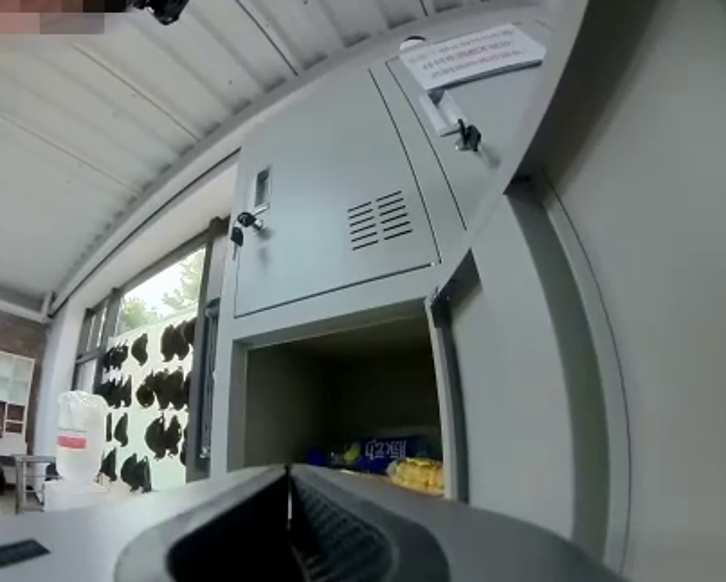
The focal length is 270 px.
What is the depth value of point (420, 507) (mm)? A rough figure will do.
67
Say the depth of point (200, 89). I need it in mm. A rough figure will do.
1214
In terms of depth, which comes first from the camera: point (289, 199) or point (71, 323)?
point (289, 199)
